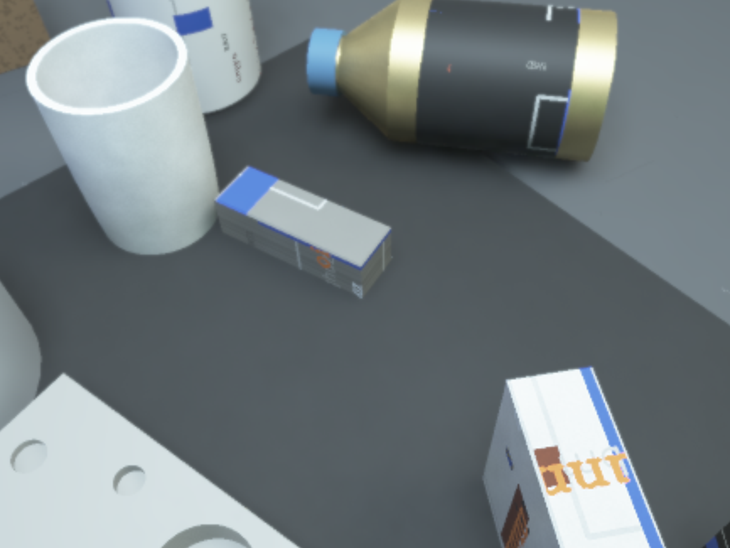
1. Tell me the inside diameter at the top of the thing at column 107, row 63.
5.3 centimeters.
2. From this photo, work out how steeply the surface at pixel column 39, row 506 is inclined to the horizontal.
0 deg.
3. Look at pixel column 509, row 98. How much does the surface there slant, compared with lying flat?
67 deg.
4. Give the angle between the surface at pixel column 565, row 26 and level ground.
6 deg.
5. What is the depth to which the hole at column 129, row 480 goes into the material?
0.5 centimeters.
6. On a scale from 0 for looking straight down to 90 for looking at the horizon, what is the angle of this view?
39 deg.
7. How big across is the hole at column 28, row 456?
1.2 centimeters.
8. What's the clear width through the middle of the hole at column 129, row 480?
1.1 centimeters.
